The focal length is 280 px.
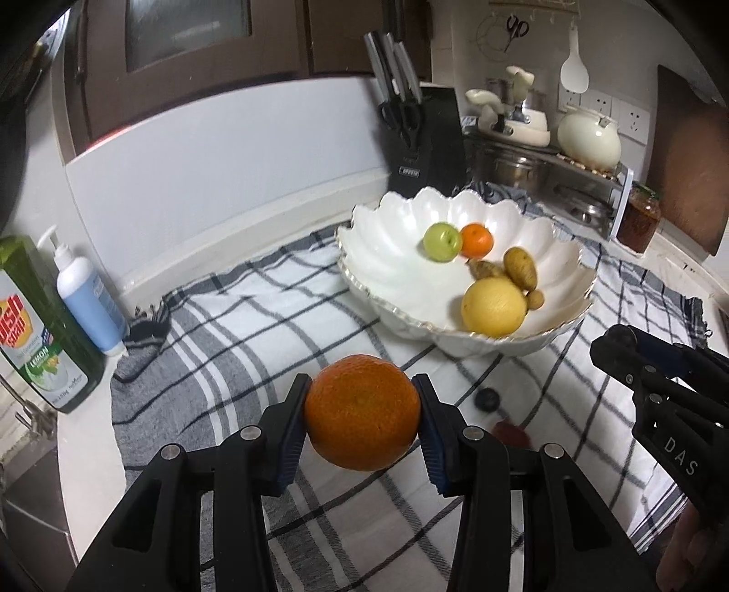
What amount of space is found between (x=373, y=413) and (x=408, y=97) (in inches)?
17.93

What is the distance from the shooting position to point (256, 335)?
280 mm

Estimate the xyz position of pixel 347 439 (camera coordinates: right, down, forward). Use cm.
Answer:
(-0.4, 4.2, 8.5)

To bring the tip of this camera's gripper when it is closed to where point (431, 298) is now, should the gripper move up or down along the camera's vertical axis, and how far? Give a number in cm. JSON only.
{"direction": "up", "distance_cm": 4.7}

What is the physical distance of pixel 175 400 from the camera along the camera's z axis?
0.715ft

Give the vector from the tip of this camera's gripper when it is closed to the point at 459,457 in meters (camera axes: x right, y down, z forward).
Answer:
(0.028, 0.007, -0.063)

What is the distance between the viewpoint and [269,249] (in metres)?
0.395

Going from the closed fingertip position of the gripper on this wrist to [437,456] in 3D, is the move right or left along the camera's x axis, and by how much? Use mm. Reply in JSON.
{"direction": "right", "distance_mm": 22}

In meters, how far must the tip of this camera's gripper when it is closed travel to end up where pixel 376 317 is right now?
0.162

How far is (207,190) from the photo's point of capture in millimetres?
323

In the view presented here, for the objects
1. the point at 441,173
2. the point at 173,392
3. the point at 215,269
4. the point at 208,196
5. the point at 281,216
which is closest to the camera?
the point at 173,392

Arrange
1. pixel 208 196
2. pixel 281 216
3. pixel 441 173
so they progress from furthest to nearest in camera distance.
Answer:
pixel 441 173, pixel 281 216, pixel 208 196

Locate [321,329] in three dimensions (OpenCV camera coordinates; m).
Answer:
(-0.040, 0.020, 0.281)

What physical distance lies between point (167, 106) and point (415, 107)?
0.365 metres

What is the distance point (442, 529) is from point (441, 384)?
0.121 meters

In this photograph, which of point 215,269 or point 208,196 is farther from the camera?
point 215,269

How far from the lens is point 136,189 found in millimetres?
250

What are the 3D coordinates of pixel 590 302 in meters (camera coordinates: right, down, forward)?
(0.197, -0.006, 0.183)

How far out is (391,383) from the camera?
96mm

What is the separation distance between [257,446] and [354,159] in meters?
0.503

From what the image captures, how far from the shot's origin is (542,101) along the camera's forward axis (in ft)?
1.301

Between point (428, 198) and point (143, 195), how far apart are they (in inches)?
15.61

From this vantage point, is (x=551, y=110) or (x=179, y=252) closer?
(x=179, y=252)

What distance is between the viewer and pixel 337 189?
1.510 feet

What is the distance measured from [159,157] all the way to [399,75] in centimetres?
35.8

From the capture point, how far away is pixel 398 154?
1.483ft

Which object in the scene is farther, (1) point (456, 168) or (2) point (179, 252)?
(1) point (456, 168)
